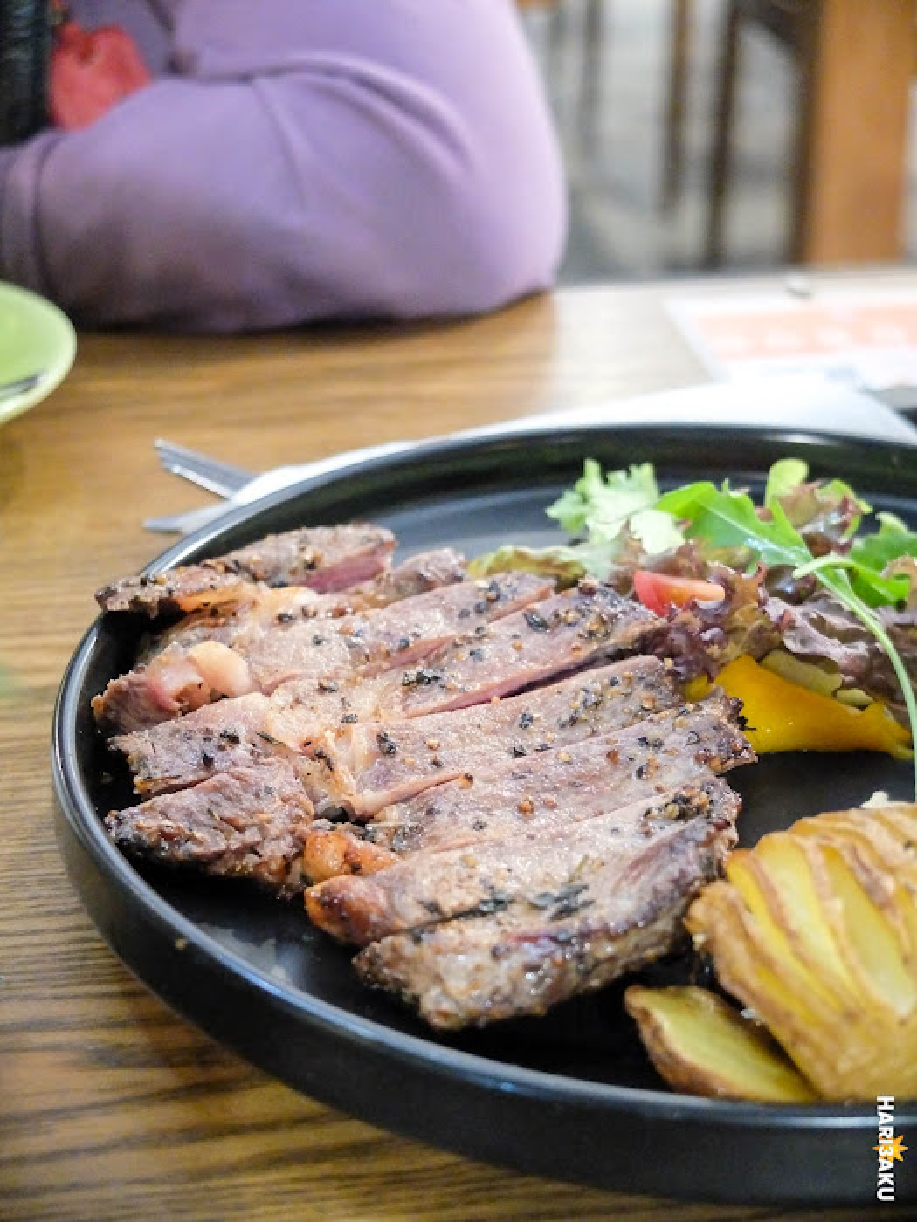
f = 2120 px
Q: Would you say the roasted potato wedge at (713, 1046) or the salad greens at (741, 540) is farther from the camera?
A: The salad greens
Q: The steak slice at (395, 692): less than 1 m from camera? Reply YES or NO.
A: YES
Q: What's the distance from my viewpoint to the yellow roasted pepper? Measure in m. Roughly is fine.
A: 0.53 m
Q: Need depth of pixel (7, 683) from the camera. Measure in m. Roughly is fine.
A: 0.58 m
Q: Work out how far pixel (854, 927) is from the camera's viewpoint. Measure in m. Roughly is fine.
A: 0.41 m
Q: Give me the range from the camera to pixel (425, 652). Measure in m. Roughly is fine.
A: 0.53 m
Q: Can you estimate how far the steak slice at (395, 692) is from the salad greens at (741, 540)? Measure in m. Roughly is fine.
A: 0.11 m
